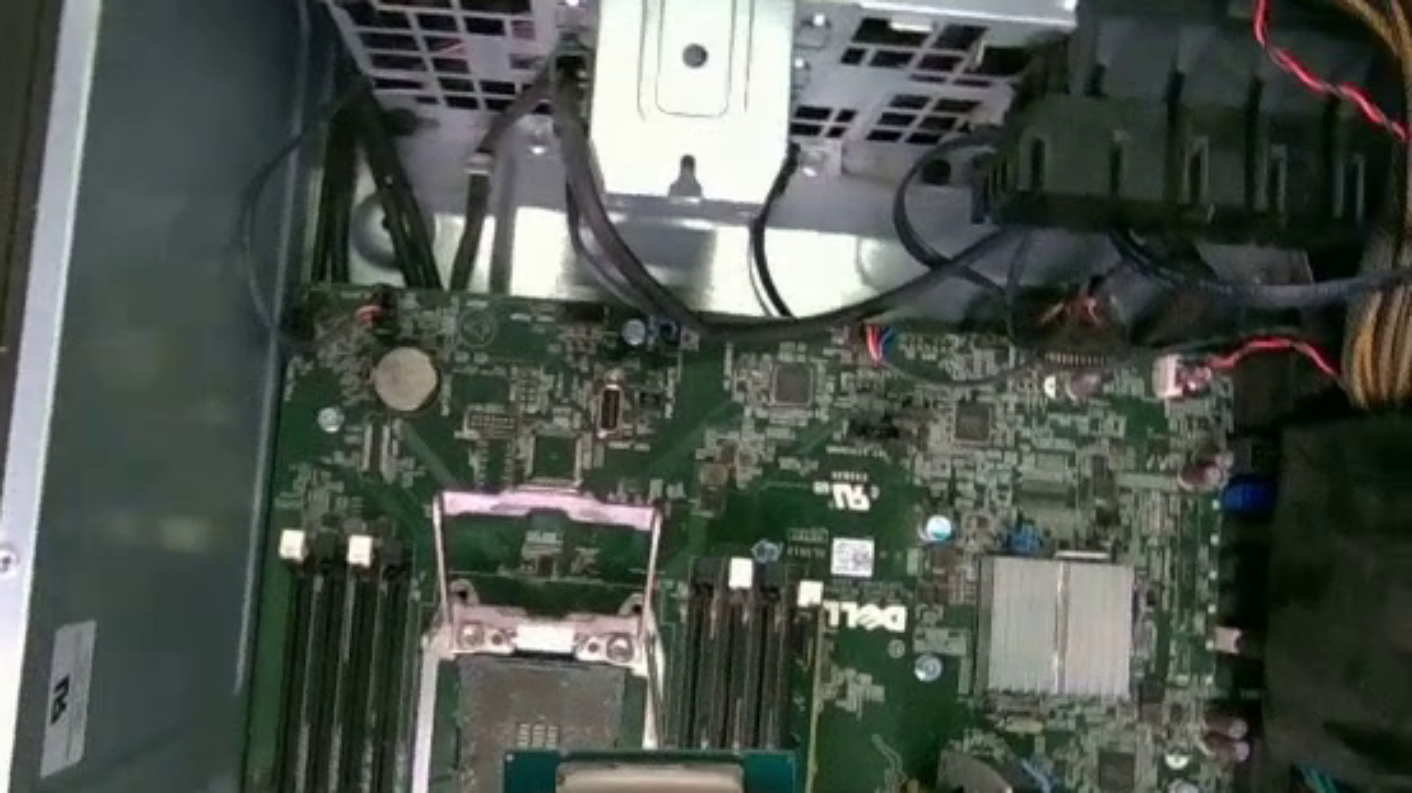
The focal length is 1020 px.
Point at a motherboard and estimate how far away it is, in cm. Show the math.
Position in the image: (898, 557)
Opposite edges: (260, 628), (1218, 659)
Span in pixels = √((1218 − 260)² + (659 − 628)²) = 959 px
Actual span ≈ 30.2 cm
Distance = focal length × actual span ÷ span in pixels = 1020 × 30.2 ÷ 959 = 32.1 cm
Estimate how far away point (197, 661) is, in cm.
27.7
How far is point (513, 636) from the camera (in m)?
0.312
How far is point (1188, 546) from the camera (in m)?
0.320
